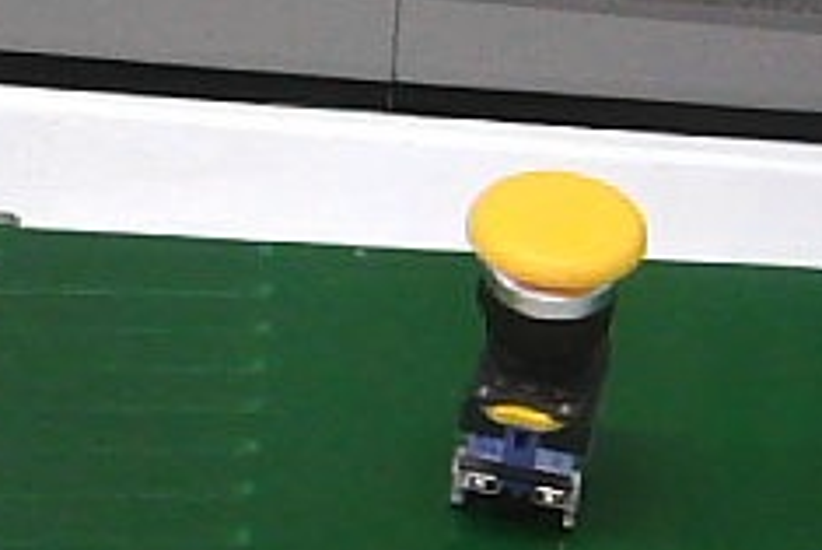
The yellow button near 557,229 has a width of 3.6 cm.
